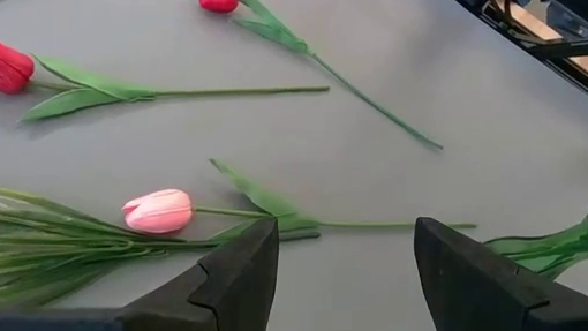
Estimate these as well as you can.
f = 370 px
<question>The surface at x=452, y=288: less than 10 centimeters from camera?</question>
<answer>Yes.</answer>
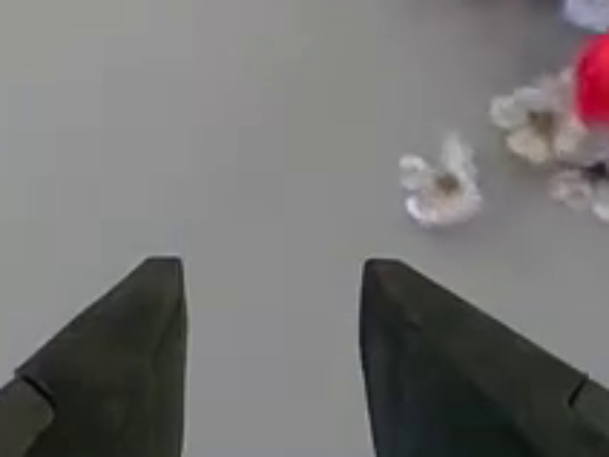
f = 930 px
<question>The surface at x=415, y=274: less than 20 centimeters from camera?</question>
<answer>Yes.</answer>
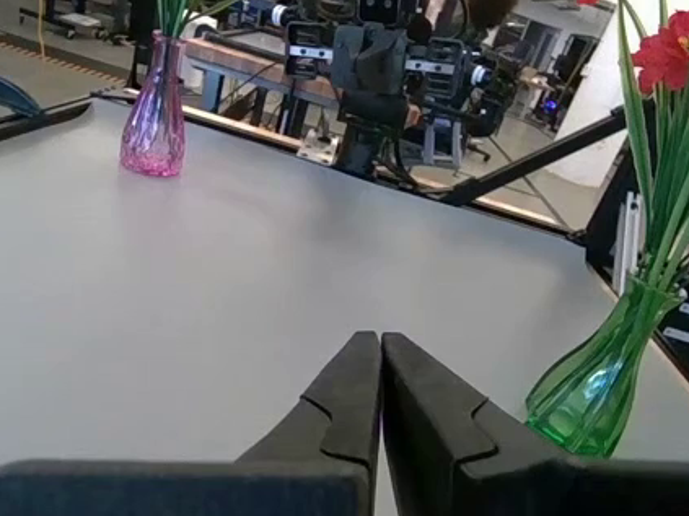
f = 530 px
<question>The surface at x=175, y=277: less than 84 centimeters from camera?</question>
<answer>Yes.</answer>
